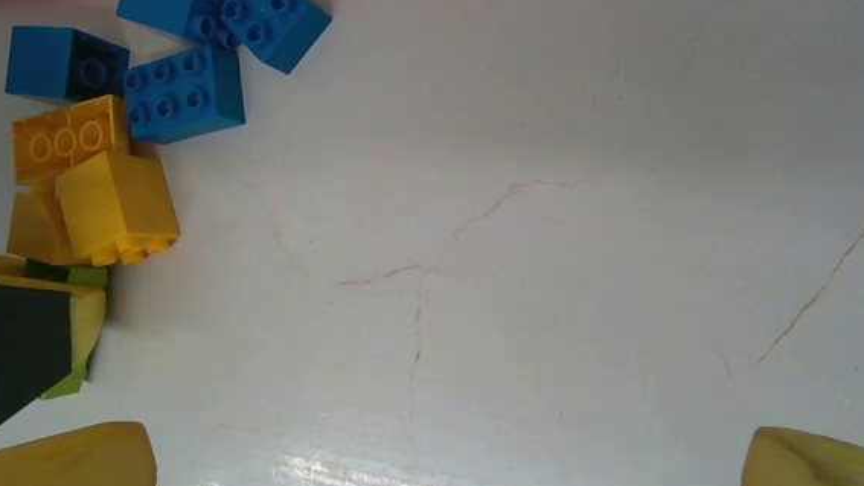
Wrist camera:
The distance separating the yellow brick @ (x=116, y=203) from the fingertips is 22 centimetres.
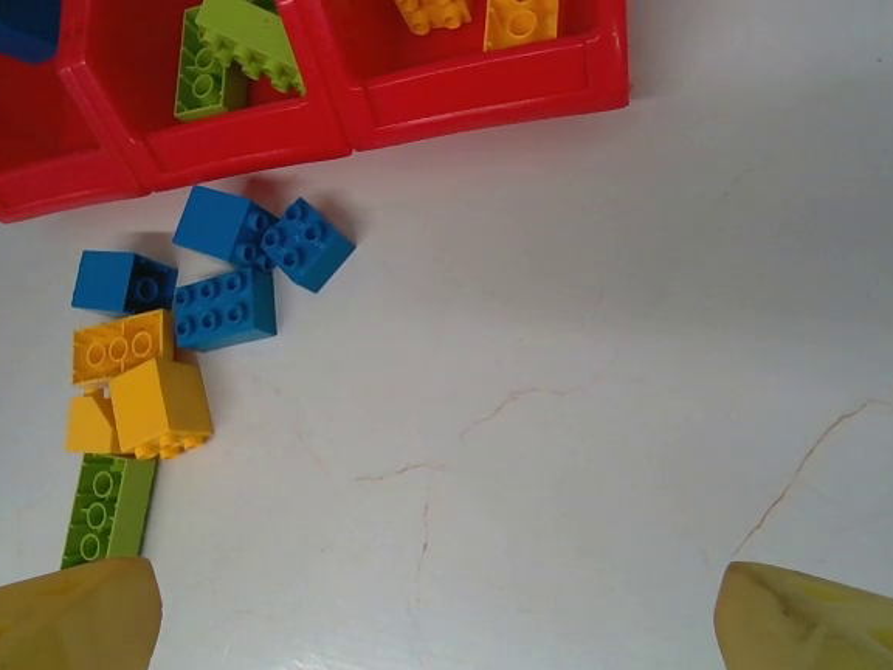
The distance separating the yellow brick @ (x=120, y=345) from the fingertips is 29 centimetres.
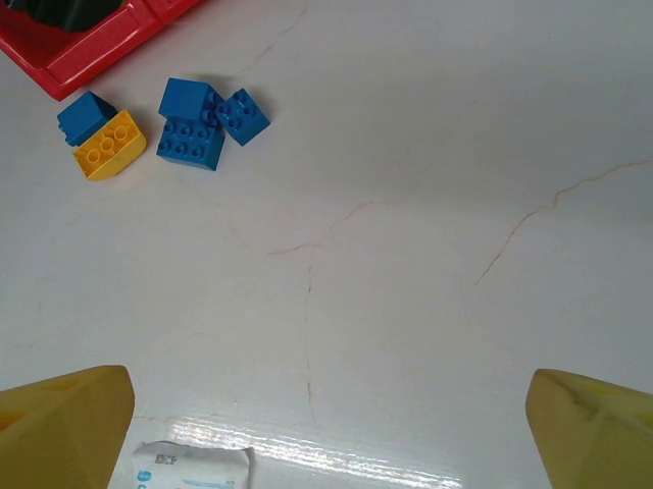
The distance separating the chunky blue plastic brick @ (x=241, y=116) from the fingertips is 28 centimetres.
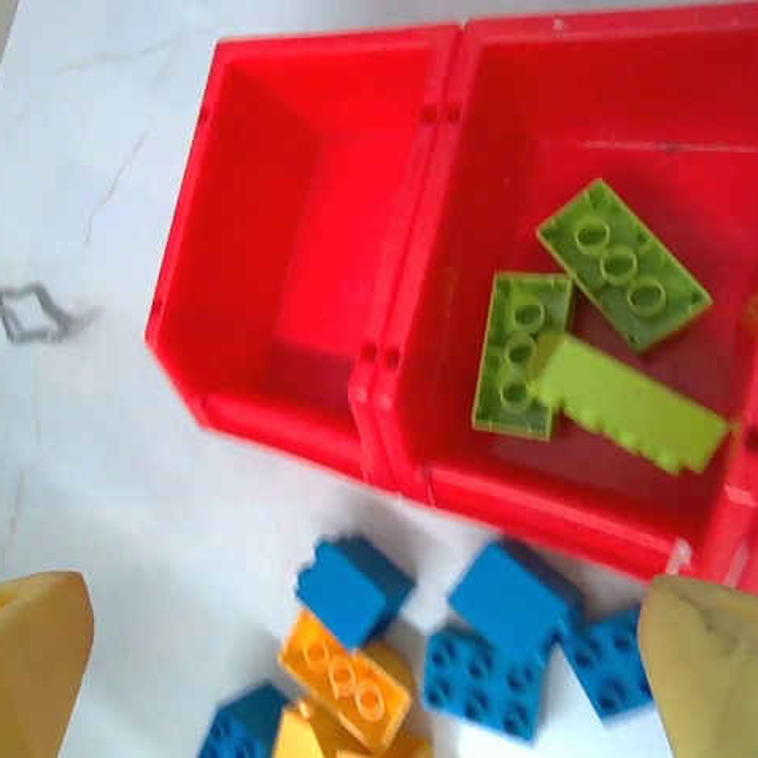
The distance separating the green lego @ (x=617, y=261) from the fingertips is 20 centimetres.
